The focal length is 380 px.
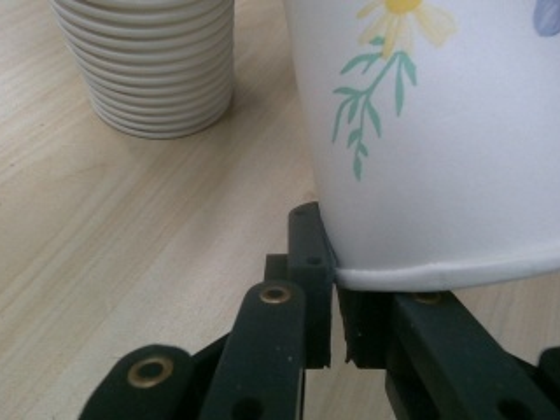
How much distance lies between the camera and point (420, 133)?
68 mm

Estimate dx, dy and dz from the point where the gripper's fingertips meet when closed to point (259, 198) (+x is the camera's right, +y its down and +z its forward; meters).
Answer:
(-0.022, -0.013, 0.061)

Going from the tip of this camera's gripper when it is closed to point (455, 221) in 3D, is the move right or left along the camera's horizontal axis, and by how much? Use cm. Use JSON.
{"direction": "right", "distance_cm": 1.8}

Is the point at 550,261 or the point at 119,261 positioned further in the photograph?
the point at 119,261

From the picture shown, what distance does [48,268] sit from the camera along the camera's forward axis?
0.147 meters

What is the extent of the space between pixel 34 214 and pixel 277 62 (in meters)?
0.151

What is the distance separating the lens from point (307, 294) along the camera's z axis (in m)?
0.077

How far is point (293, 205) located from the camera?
0.175m

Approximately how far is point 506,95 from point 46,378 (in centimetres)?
15.3

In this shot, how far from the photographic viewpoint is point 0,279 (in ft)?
0.470

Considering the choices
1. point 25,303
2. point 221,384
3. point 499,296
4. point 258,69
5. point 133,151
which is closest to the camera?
point 221,384

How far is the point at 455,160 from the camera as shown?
67mm

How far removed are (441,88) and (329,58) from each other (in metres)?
0.023

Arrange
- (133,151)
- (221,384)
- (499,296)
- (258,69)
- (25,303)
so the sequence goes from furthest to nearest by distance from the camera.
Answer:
(258,69)
(133,151)
(499,296)
(25,303)
(221,384)

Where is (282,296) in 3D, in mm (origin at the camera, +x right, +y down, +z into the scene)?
(1, 16, 71)

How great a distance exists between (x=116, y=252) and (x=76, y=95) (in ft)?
0.311

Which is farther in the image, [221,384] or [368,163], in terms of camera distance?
[368,163]

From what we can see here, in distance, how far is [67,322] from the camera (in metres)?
0.138

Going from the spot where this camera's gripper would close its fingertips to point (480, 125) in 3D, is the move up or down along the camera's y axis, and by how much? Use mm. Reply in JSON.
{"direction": "up", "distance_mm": 22}

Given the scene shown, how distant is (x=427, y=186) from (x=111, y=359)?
121 millimetres

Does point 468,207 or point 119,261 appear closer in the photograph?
point 468,207

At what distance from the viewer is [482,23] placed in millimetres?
64

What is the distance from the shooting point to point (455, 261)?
0.223 ft

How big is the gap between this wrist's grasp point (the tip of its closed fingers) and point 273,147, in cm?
8.9

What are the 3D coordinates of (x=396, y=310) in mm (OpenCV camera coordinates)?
(22, 19, 71)

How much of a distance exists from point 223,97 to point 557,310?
0.597ft

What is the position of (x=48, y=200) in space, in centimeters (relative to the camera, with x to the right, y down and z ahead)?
(-9.8, -0.4, 16.2)
